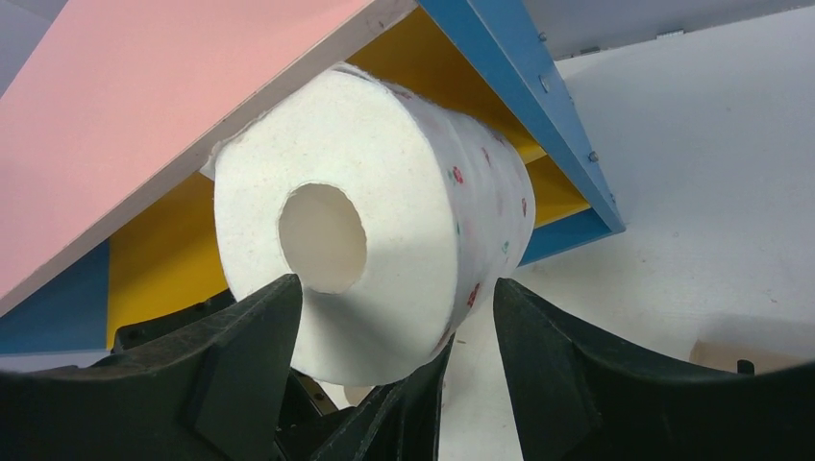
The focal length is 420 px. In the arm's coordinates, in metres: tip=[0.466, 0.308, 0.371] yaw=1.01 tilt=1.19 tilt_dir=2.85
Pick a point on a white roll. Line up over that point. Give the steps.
White roll: at (375, 199)
Going straight down, the gripper lands at: (395, 280)
Offset right in the image ≈ 0.010 m, ignoring height (the point only appears left of the landing spot because of the viewpoint)
Offset up in the image ≈ 0.022 m
Image right, in the arm's axes = (cos(yaw), sin(yaw)) = (cos(1.01), sin(1.01)) = (0.532, 0.847)
Image up, in the arm's axes = (-sin(yaw), cos(yaw)) = (-0.847, 0.532)
Move = offset right × image right + offset up × image up = 0.010 × (0.532, 0.847) + 0.022 × (-0.847, 0.532) = (-0.013, 0.020) m
Target = tip + move = (0.466, 0.308) + (-0.013, 0.020) = (0.453, 0.328) m
Length of the move = √((-0.013)² + 0.020²) = 0.024 m
Already lined up (within 0.02 m)? 0.024 ≥ 0.02, so no
